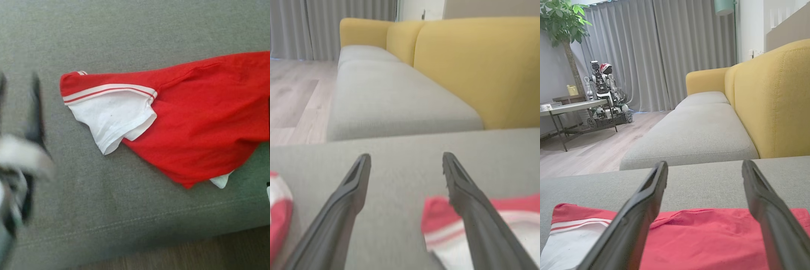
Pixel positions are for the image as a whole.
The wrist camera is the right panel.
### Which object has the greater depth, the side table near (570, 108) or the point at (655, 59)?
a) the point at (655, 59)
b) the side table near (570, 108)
a

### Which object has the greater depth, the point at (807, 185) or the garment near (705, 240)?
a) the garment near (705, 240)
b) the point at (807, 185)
b

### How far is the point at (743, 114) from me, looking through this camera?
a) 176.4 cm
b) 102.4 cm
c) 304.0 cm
b

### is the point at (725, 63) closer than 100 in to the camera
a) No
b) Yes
a

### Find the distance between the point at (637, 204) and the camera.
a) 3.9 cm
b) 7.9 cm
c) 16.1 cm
b

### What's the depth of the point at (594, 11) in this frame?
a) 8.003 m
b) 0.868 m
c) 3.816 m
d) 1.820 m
c

